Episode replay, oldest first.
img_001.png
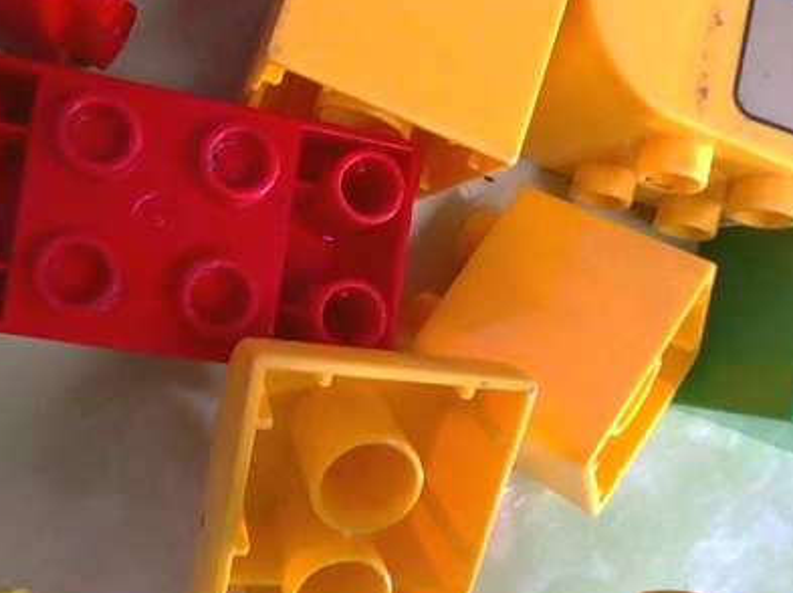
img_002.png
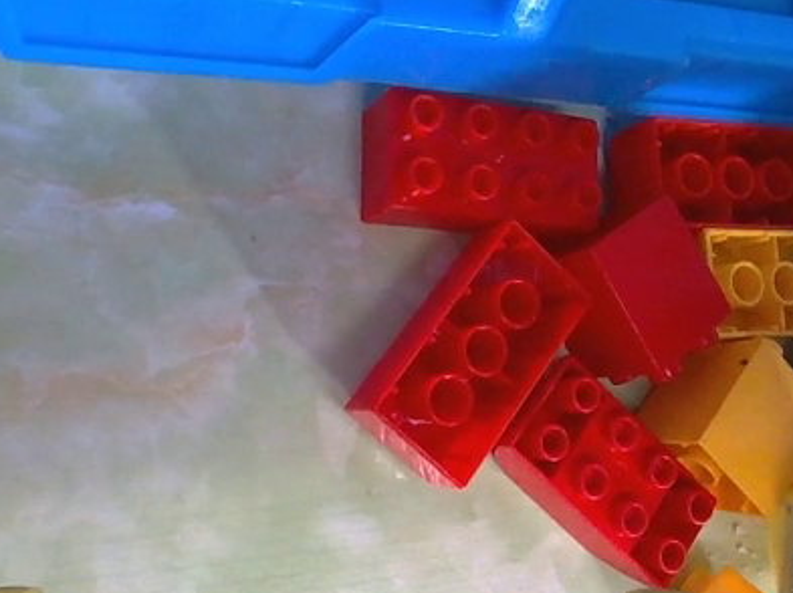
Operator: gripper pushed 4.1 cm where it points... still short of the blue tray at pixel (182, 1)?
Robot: yes
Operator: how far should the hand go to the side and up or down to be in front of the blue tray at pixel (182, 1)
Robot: 3.0 cm left; 5.4 cm up
